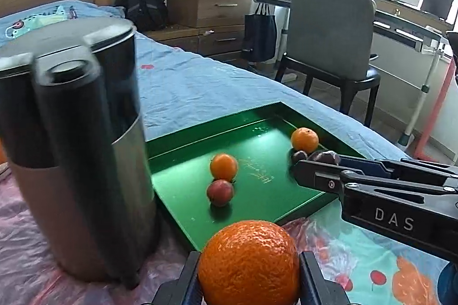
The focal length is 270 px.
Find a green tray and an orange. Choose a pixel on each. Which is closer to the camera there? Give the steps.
Green tray: pixel (256, 136), depth ~ 47.0 cm
Orange: pixel (248, 266), depth ~ 9.1 cm
Depths: 9.1 < 47.0
Closer to the camera: orange
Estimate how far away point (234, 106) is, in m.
0.537
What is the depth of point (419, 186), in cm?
12.5
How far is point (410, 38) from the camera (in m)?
0.883
